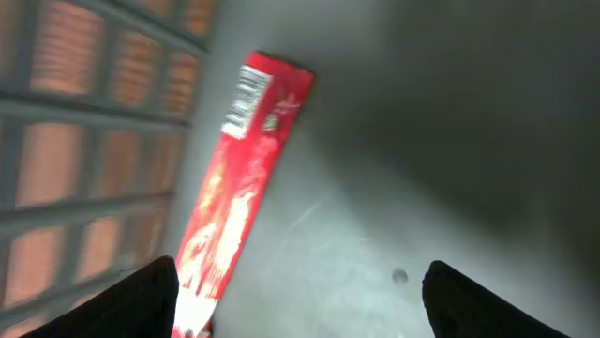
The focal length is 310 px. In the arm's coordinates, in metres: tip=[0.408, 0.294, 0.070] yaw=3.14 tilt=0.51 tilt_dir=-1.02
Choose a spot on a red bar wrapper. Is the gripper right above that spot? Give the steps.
Red bar wrapper: pixel (274, 83)
Where the gripper would land: (325, 243)
Offset right in the image ≈ -0.025 m
Offset up in the image ≈ 0.072 m
Image right, in the arm's axes = (cos(yaw), sin(yaw)) = (cos(3.14), sin(3.14)) = (-1.000, 0.002)
Image up, in the arm's axes = (-sin(yaw), cos(yaw)) = (-0.002, -1.000)
Move = offset right × image right + offset up × image up = -0.025 × (-1.000, 0.002) + 0.072 × (-0.002, -1.000) = (0.025, -0.072) m
New position = tip + move = (0.408, 0.294) + (0.025, -0.072) = (0.433, 0.222) m
Distance to move = √(0.025² + (-0.072)²) = 0.076 m
Lined up (within 0.02 m)? 0.076 ≥ 0.02, so no
